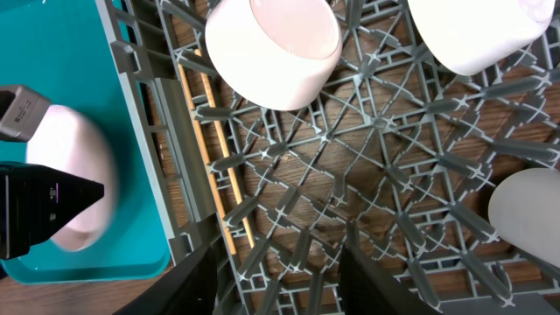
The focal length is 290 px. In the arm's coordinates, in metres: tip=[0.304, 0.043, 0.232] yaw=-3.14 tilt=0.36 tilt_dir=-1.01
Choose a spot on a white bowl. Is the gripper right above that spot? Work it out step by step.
White bowl: pixel (275, 38)
Where the gripper would land: (319, 162)
Error right in the picture ≈ -0.028 m
Error up in the picture ≈ 0.106 m
Picture right, in the arm's axes = (cos(yaw), sin(yaw)) = (cos(-3.14), sin(-3.14)) = (-1.000, -0.002)
Picture up, in the arm's axes = (-sin(yaw), cos(yaw)) = (0.002, -1.000)
Move = error right × picture right + error up × picture up = -0.028 × (-1.000, -0.002) + 0.106 × (0.002, -1.000) = (0.028, -0.106) m
Target = tip + move = (0.304, 0.043) + (0.028, -0.106) = (0.332, -0.063) m
Length of the move = √(0.028² + (-0.106)²) = 0.110 m
Lined up (within 0.02 m)? 0.110 ≥ 0.02, so no
